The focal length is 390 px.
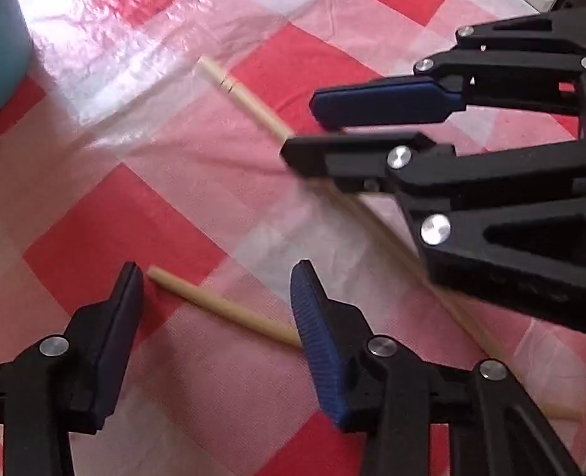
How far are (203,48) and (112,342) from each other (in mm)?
140

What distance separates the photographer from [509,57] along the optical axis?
0.108 meters

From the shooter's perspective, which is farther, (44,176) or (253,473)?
(44,176)

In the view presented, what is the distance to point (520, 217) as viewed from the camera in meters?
0.076

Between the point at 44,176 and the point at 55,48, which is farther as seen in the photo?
the point at 55,48

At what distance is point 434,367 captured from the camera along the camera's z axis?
0.081 metres

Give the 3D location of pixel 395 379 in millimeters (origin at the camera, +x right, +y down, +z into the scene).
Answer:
(21, 28, 72)

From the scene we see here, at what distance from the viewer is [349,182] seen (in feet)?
0.394

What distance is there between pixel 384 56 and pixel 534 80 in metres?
0.091

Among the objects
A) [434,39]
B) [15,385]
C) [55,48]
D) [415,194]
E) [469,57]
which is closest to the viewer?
[15,385]

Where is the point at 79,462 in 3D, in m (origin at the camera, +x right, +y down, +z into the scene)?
(-0.065, 0.080, 0.101)

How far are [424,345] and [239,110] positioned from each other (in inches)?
4.66

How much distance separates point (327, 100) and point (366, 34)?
0.219 ft

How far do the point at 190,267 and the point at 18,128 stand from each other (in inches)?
4.05

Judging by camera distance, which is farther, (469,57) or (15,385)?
(469,57)

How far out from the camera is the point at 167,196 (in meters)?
0.139

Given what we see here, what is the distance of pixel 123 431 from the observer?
0.357 feet

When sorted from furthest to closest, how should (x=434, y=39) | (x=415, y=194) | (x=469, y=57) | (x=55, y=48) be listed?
(x=434, y=39) → (x=55, y=48) → (x=469, y=57) → (x=415, y=194)

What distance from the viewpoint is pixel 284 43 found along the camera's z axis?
0.563ft

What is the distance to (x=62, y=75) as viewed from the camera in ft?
0.489

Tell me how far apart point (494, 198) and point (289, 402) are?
0.280 ft

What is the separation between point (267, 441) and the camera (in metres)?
0.115

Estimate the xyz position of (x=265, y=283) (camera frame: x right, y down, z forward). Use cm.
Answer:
(-0.9, 1.5, 13.3)
